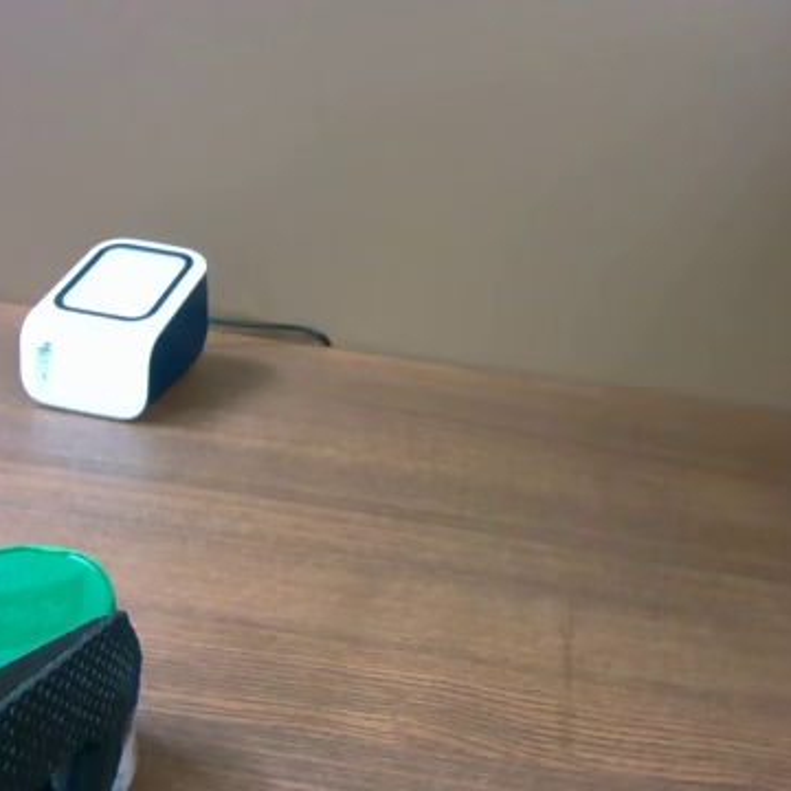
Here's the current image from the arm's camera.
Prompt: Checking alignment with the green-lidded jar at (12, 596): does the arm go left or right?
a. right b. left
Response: b

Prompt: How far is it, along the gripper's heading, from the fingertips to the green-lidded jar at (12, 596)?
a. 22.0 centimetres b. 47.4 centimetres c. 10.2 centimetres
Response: c

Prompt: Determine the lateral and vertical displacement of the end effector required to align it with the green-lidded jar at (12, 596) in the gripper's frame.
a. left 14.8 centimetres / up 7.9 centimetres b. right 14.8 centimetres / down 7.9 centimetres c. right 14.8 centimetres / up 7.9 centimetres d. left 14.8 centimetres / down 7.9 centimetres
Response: d

